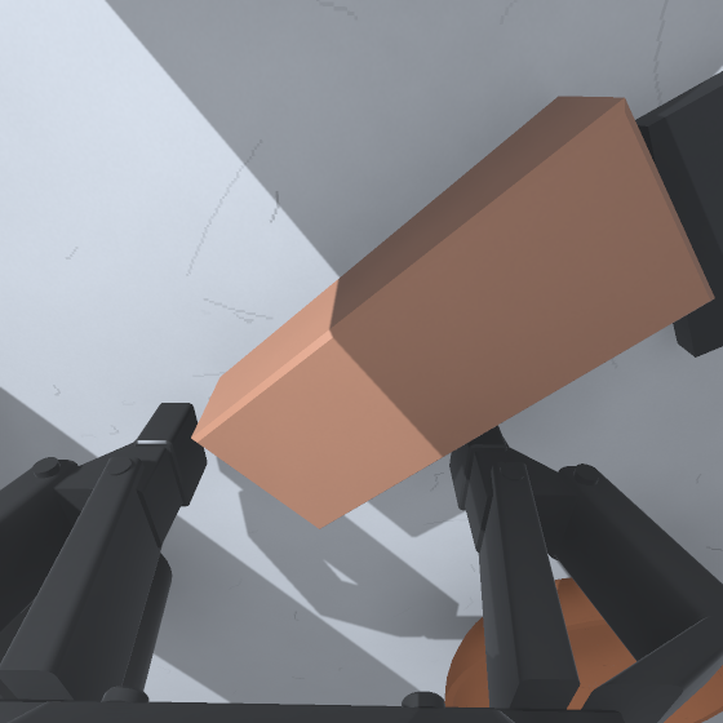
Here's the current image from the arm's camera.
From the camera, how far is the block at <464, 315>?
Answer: 7.7 centimetres
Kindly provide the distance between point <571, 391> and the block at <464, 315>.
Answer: 5.9 centimetres
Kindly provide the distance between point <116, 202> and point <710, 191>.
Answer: 11.9 centimetres
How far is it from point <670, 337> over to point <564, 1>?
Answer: 7.9 centimetres
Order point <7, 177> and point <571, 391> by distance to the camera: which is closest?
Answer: point <7, 177>
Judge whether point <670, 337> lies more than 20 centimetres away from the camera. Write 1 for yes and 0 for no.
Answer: 0
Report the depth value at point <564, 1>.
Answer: 7.5 centimetres
